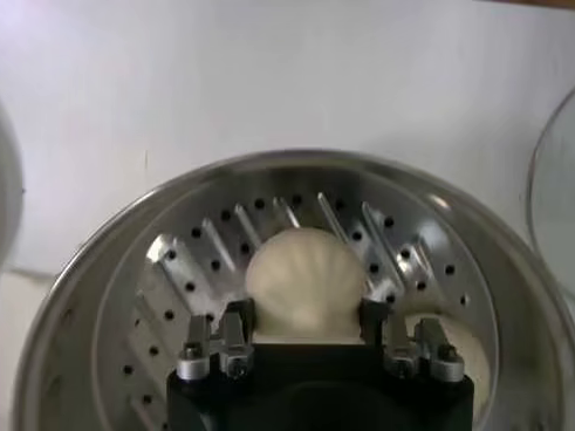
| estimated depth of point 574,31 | 38.4 centimeters |
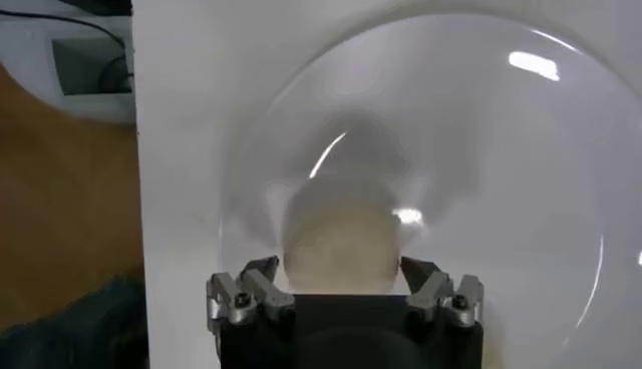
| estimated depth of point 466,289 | 16.3 centimeters |
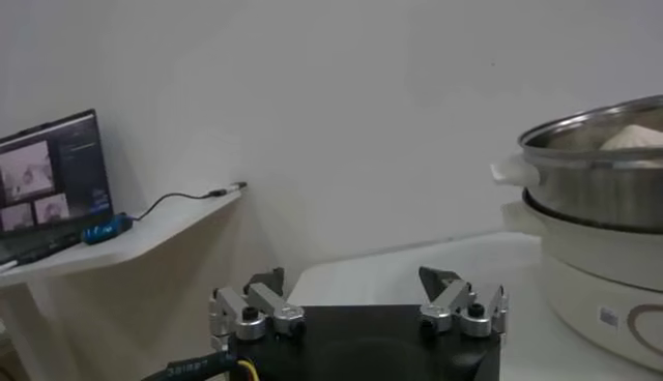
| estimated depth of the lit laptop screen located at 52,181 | 78.2 centimeters |
